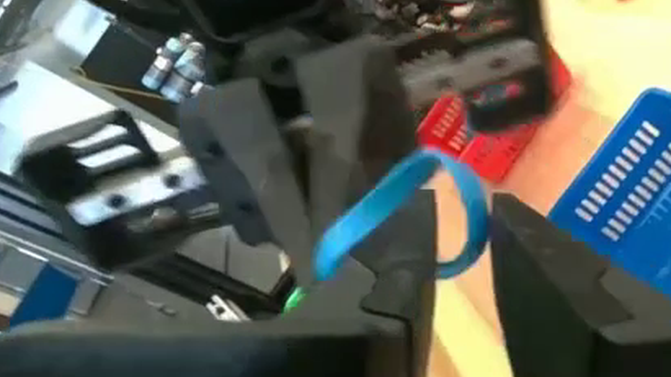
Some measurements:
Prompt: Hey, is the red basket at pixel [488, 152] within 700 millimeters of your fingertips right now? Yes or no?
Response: Yes.

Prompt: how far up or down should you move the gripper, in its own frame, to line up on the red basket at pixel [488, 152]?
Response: Down by 140 millimeters.

